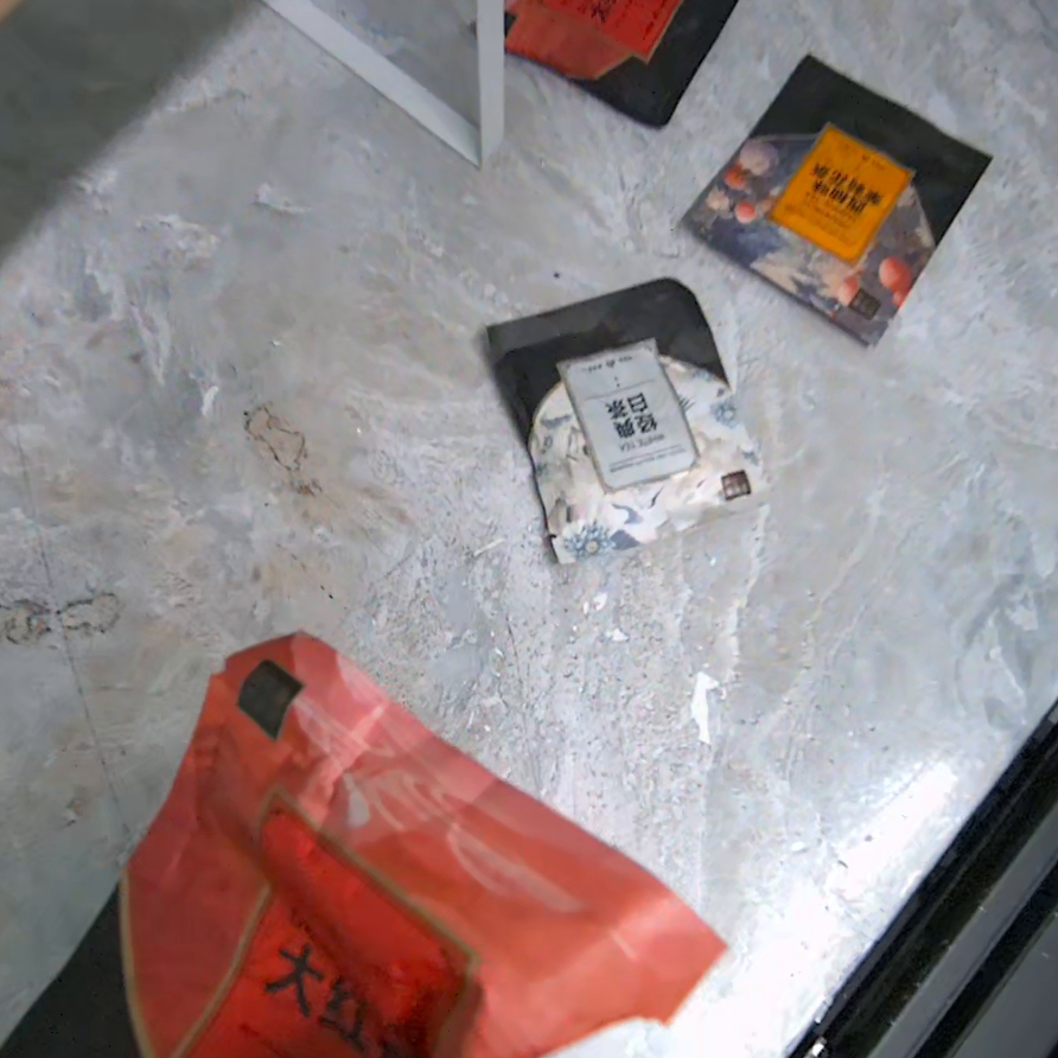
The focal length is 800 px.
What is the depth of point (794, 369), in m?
0.291
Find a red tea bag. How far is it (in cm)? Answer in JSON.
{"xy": [361, 900], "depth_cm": 9.3}
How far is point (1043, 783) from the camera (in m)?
0.259
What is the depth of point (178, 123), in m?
0.323
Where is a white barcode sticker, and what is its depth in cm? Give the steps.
Location: (622, 390)
Opposite edges: (606, 352), (655, 478)
Size in the image = sqrt((655 - 606)^2 + (478 - 352)^2) = 135 px
Actual size ≈ 4.8 cm
Distance from the camera = focal length * actual size / size in the image = 800 * 4.8 / 135 = 28.4 cm
